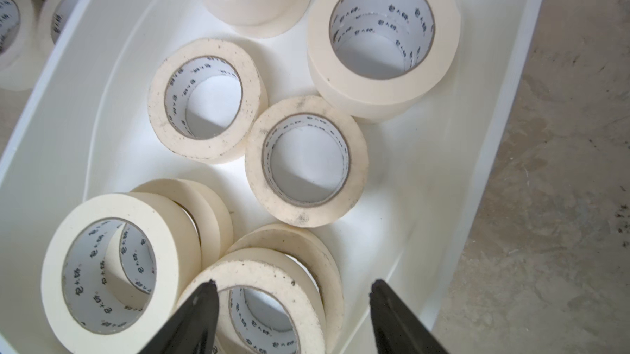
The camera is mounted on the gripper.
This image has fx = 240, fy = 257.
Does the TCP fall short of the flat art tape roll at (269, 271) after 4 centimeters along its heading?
yes
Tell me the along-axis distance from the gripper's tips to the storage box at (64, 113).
About 14 centimeters.
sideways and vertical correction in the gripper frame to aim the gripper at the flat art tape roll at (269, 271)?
Shift 2 centimeters to the left and 5 centimeters down.
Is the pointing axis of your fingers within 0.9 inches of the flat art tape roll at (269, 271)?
no
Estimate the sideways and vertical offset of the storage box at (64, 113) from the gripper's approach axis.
The sideways and vertical offset from the gripper's axis to the storage box at (64, 113) is 20 centimeters to the left and 3 centimeters up.
